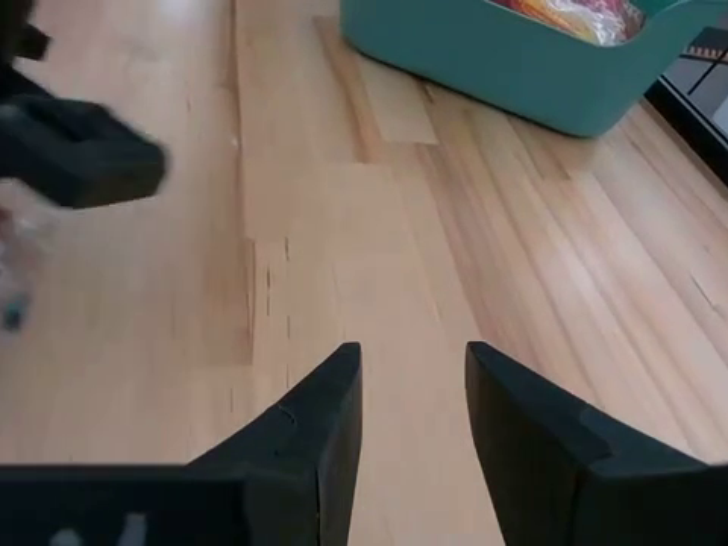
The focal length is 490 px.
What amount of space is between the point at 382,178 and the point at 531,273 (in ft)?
0.346

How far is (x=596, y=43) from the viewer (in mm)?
319

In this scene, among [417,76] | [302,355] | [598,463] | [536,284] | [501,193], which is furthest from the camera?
[417,76]

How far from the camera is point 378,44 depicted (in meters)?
0.377

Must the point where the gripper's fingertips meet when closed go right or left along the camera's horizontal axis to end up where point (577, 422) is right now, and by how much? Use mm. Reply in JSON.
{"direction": "right", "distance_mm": 17}

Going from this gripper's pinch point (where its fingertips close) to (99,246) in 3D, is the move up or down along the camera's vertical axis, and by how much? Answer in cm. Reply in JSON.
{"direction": "up", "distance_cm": 3.1}

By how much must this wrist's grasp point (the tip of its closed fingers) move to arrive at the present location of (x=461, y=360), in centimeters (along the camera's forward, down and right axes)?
(12.0, 2.2, 3.3)

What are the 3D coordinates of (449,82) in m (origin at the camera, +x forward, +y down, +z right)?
(0.381, -0.148, 0.067)

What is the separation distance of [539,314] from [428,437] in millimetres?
99

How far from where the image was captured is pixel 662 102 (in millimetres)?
452

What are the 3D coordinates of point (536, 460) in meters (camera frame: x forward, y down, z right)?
(0.068, 0.026, 0.024)

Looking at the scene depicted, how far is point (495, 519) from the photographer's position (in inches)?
7.29

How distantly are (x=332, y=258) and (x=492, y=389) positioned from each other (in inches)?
6.88

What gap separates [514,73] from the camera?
354 mm

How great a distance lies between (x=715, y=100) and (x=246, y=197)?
3130 mm

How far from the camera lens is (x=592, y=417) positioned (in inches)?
2.68

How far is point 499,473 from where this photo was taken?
8.3 cm

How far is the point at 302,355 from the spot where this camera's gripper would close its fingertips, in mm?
112

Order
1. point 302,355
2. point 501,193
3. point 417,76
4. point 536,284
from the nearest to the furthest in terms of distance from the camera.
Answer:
point 302,355, point 536,284, point 501,193, point 417,76

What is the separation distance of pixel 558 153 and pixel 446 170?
105mm

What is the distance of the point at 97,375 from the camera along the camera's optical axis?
18.8cm

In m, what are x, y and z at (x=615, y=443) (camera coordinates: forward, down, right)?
(0.061, 0.021, 0.032)

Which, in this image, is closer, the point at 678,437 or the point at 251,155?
the point at 678,437

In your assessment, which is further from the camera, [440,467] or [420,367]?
[420,367]

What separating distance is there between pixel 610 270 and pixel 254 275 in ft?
0.689

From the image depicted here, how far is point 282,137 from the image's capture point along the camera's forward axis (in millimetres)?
308

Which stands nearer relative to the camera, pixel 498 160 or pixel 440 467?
pixel 440 467
